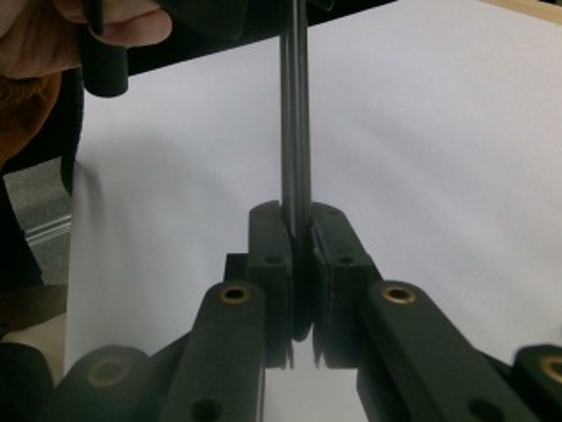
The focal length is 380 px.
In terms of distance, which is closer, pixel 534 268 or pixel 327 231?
pixel 327 231

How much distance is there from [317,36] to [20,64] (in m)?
0.355

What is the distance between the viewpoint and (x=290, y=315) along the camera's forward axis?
0.081 m

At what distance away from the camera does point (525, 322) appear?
0.186 m

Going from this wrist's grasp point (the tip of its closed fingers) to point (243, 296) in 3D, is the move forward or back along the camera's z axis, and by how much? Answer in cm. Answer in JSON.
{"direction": "back", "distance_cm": 4.1}

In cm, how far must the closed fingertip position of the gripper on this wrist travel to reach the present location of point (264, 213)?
0.9

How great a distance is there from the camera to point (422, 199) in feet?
0.827

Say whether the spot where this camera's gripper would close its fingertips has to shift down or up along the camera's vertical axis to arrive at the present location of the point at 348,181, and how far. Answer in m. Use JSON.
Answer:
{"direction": "up", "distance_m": 0.027}

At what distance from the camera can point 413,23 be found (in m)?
0.461

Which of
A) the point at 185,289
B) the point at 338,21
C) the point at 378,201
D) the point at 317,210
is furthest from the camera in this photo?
the point at 338,21

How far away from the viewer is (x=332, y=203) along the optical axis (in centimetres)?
26.0

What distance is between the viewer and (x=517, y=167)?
26.3cm

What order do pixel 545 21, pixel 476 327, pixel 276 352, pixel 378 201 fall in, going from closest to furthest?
pixel 276 352 < pixel 476 327 < pixel 378 201 < pixel 545 21

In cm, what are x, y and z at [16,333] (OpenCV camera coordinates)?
(-23.6, 10.9, 32.5)

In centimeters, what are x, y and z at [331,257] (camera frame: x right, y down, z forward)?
(1.0, 1.0, 8.0)

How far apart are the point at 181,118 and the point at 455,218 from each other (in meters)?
0.261

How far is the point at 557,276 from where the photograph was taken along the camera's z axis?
202 millimetres

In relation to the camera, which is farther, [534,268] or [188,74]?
[188,74]

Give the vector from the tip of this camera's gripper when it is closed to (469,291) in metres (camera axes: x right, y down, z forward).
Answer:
(0.094, 0.035, 0.089)

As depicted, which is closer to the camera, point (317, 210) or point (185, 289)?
point (317, 210)

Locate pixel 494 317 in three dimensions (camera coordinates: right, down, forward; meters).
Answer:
(0.103, 0.051, 0.190)

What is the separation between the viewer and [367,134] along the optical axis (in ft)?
1.022

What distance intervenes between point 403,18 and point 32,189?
4.713 ft

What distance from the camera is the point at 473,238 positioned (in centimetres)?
22.5

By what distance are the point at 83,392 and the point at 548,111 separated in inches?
14.11

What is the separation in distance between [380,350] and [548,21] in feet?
1.617

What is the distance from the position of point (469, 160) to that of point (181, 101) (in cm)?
27.9
